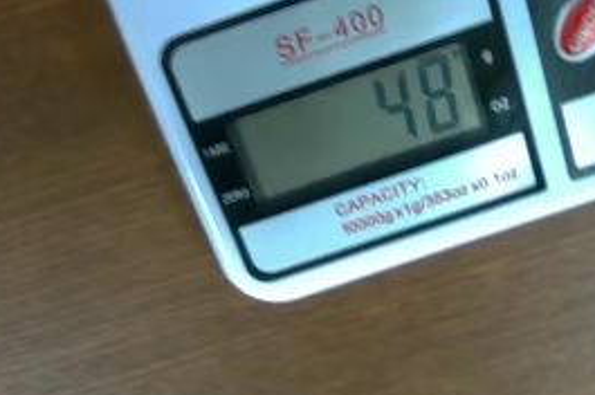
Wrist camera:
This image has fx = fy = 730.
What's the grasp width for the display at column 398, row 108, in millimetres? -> Approximately 18 millimetres.
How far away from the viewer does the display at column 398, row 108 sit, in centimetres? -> Maybe 15.4 centimetres.
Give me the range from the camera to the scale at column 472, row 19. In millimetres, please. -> 149 millimetres or so.
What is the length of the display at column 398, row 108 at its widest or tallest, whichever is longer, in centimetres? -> Probably 5.1 centimetres.
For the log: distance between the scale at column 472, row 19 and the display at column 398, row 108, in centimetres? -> ~2.4 centimetres
